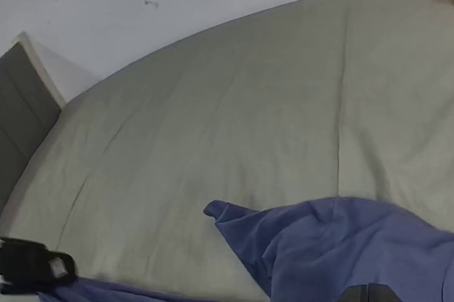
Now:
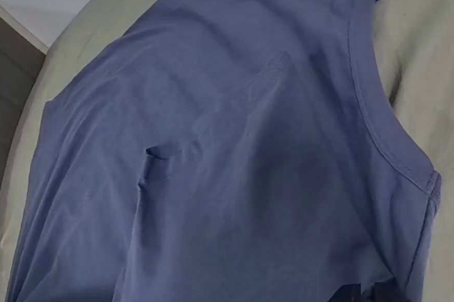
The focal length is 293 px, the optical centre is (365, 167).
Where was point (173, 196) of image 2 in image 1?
out of view
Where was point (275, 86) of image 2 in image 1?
out of view
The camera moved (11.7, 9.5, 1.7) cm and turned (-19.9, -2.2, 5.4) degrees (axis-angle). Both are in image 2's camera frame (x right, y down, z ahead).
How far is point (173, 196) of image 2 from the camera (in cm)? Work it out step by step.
Match in image 1: out of view, so can't triangulate
Depth ≈ 19.6 cm
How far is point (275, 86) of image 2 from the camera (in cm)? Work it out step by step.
Match in image 1: out of view, so can't triangulate
Depth ≈ 20.7 cm
